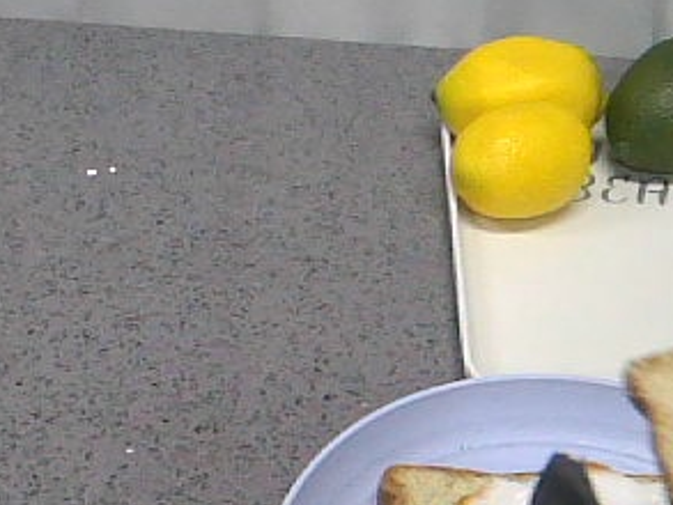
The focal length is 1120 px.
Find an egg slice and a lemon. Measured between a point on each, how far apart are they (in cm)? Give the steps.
Egg slice: pixel (635, 499), depth ≈ 38.5 cm
Lemon: pixel (522, 159), depth ≈ 53.9 cm
Gap across the image ≈ 14.1 cm
Depth gap = 53.9 − 38.5 = 15.4 cm
Straight-line distance = √(gap across the image² + depth gap²) = √(14.1² + 15.4²) = 20.9 cm
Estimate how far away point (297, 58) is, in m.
0.71
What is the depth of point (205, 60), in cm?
69.9
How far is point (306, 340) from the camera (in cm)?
49.7
